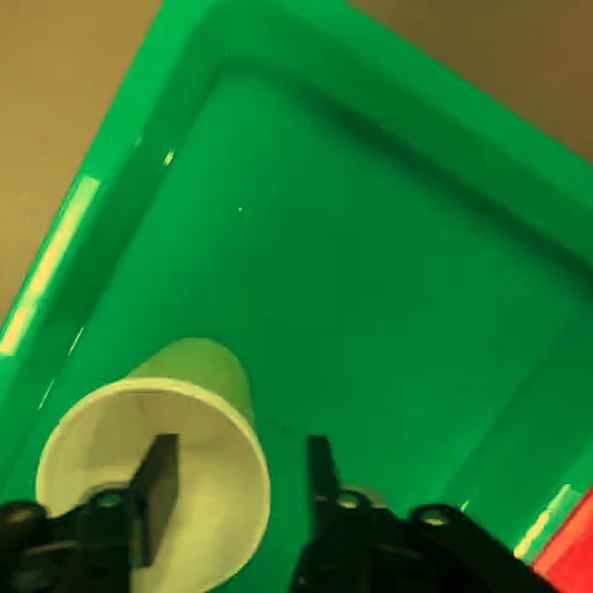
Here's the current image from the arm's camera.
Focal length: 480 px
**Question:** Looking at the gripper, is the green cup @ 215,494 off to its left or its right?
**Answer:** left

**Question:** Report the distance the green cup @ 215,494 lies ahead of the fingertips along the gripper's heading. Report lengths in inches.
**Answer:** 0.3

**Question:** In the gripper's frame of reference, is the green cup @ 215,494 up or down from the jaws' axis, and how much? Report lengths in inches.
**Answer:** down by 0.7

